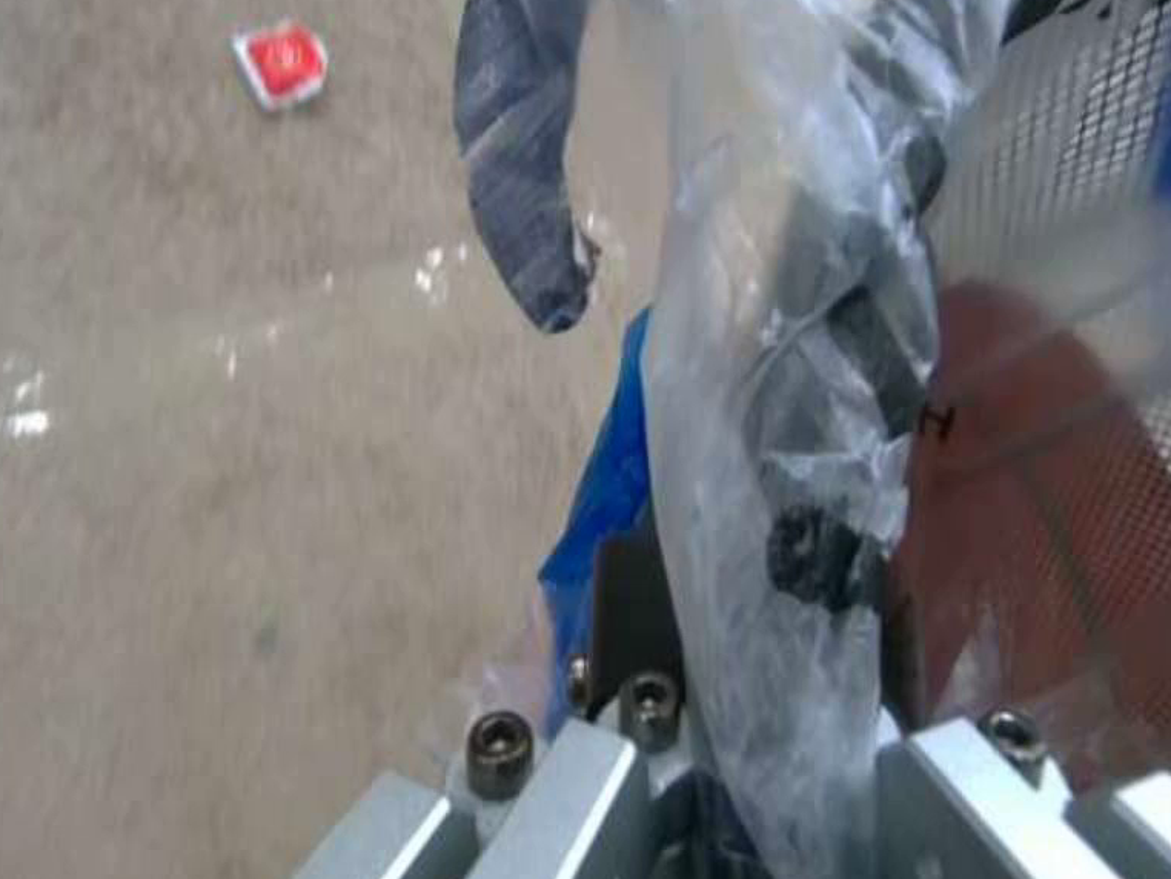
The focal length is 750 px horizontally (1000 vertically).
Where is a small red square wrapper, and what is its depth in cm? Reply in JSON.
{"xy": [285, 59], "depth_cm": 48.1}
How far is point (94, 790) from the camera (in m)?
0.346
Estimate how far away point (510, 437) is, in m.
0.476
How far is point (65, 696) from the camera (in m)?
0.351
